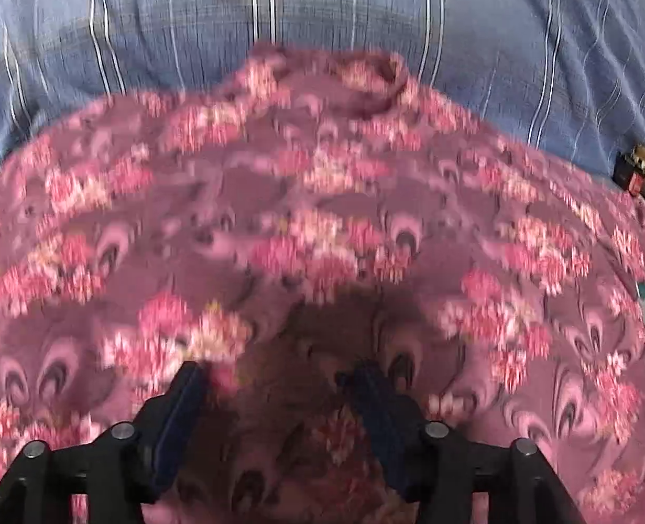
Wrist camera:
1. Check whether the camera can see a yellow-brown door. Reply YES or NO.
NO
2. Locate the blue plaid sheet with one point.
(191, 15)
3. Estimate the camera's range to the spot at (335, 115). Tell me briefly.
21.6 cm.
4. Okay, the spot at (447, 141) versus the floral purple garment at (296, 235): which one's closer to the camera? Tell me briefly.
That would be the floral purple garment at (296, 235).
